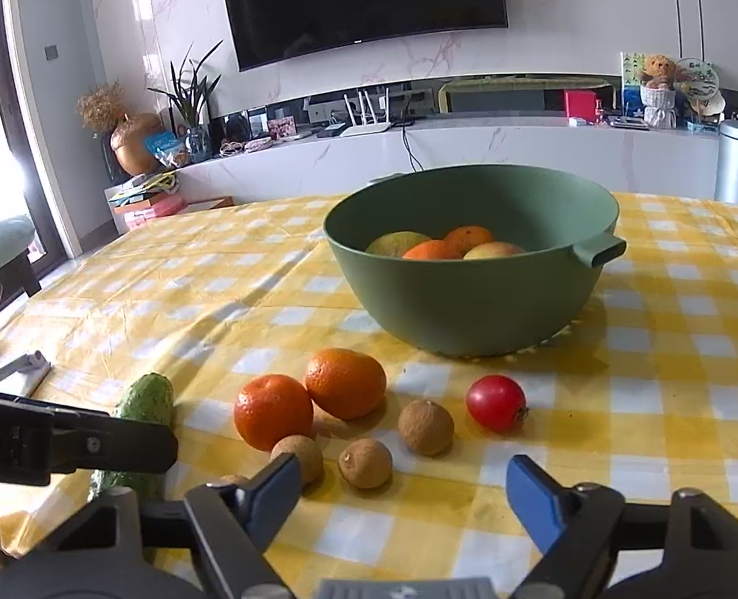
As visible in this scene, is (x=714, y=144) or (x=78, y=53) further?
(x=78, y=53)

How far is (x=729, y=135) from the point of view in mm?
1095

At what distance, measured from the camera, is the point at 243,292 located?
424 mm

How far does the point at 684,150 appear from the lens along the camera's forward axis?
4.369ft

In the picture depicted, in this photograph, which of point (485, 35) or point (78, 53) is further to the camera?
point (78, 53)

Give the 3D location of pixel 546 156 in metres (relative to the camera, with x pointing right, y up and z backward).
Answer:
(0.631, 0.534, -1.557)

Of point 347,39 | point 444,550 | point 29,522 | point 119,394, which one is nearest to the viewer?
point 444,550

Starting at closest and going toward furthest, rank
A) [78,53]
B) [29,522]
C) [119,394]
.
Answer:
[29,522], [119,394], [78,53]

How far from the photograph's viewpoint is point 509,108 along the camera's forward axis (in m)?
1.75

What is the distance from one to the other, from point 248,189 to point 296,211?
5.111 feet

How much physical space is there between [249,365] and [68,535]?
10.26 inches

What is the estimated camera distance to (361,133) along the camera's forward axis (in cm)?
177.3

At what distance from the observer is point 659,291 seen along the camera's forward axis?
308 mm

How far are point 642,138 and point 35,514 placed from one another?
5.915ft

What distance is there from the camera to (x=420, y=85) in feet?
5.99

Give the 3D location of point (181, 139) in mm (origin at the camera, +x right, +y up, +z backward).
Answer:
(-987, 855, -2217)

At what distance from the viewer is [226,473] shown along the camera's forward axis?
9.10 inches

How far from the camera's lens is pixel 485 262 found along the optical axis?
21.6 centimetres

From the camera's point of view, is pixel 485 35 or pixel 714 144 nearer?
pixel 714 144

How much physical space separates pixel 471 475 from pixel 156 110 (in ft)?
8.83

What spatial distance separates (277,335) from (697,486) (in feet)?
0.96

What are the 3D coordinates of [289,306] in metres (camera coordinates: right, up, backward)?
(-0.065, -0.005, -0.383)

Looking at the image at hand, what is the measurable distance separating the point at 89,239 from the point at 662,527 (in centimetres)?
303.6
